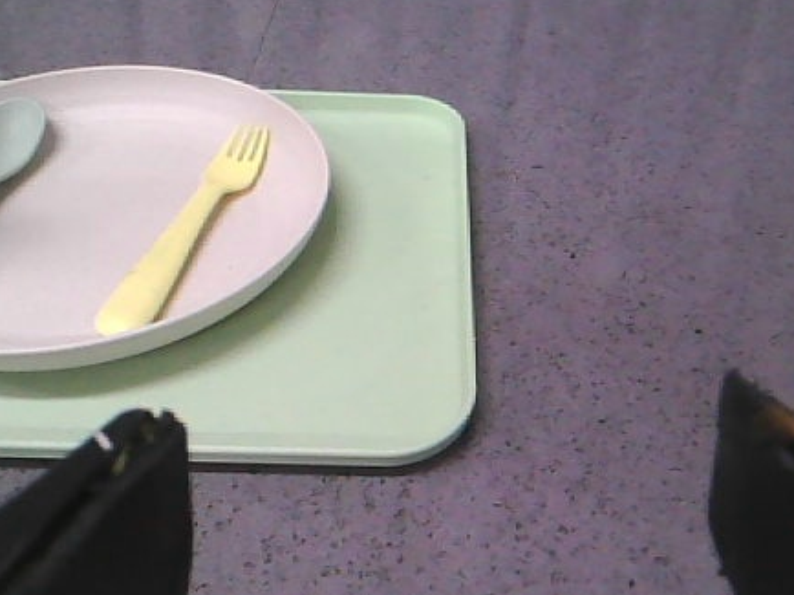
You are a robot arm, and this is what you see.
Taking the tray located at <348, 365> as the starting point, is the plate located at <136, 130> up or down in the frame? up
To narrow the gripper's gap from the tray located at <348, 365>, is a move to the left or to the right needed? left
From the camera's view, does the tray located at <348, 365> sit to the right or to the left of the plate located at <136, 130>? right
To bring the tray located at <348, 365> to the fork located at <141, 295>, is the motion to the right or to the left in the image? left
Picture-wise, does getting the fork located at <141, 295> to the plate located at <136, 130> require moving it down or up? up
